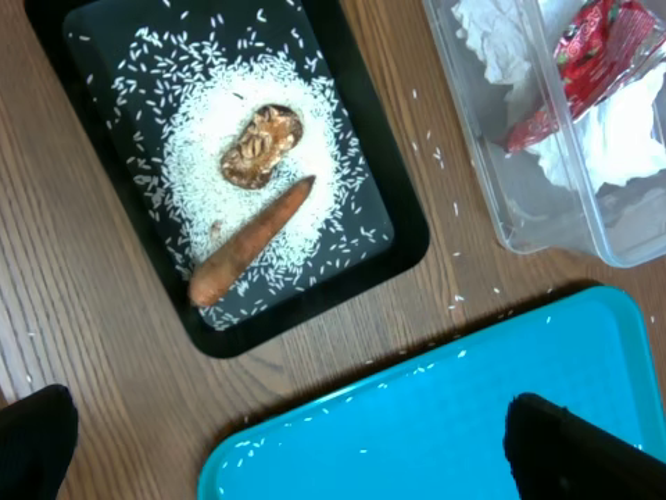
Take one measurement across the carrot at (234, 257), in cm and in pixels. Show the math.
Actual size ≈ 12.5 cm
Edge pixels: (191, 301), (314, 178)
Size in pixels = √((314 - 191)² + (301 - 178)²) = 174 px
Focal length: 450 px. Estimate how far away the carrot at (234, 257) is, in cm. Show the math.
Depth = focal length · actual size / size in pixels = 450 · 12.5 / 174 = 32.3 cm
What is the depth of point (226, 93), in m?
0.33
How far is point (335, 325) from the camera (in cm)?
36.3
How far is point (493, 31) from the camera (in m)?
0.35
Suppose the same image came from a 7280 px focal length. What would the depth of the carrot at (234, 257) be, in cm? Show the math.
Depth = focal length · actual size / size in pixels = 7280 · 12.5 / 174 = 523.0 cm
